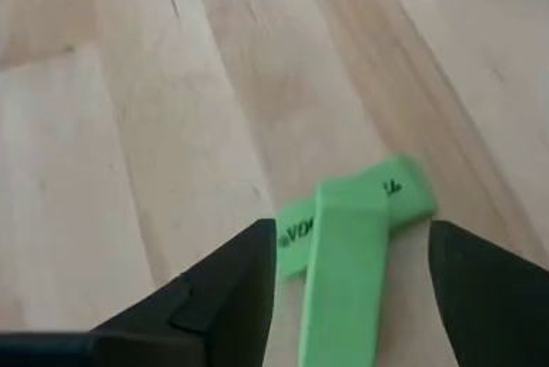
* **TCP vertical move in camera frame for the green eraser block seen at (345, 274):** down
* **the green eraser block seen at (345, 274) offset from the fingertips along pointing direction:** 1.7 cm
